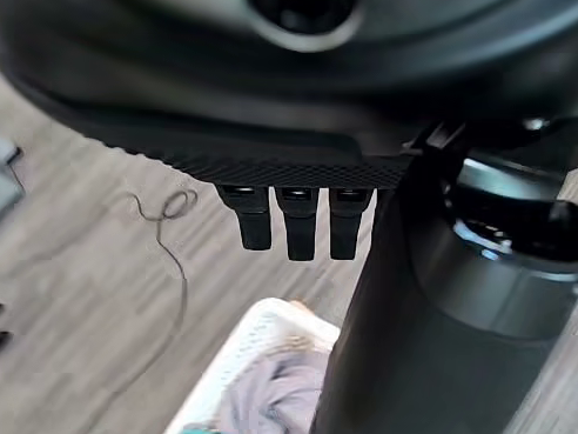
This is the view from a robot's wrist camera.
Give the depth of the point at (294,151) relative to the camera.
Approximately 6.8cm

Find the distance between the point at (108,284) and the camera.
Approximately 150.9cm

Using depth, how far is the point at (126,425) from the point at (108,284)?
Approximately 58.6cm

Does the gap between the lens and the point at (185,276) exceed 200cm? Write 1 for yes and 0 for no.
0

